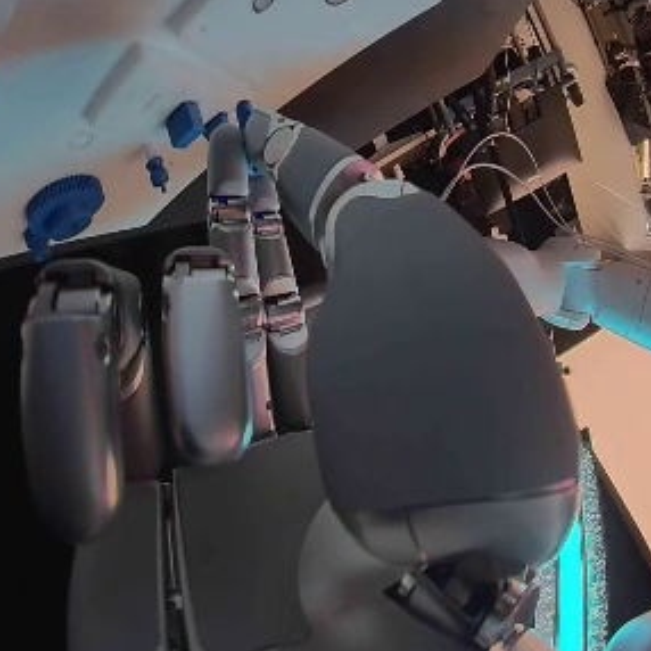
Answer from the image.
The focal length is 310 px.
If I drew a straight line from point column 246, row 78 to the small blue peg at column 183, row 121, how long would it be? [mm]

51

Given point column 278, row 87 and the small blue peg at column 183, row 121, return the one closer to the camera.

small blue peg at column 183, row 121

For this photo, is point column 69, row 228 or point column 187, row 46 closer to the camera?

point column 187, row 46

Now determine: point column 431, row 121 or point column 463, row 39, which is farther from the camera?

point column 431, row 121

